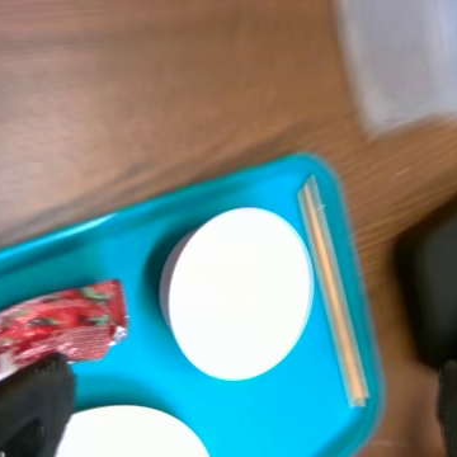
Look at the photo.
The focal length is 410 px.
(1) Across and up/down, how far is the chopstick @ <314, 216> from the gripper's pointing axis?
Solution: 0.054 m right and 0.092 m down
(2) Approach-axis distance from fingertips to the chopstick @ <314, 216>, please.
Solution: approximately 0.292 m
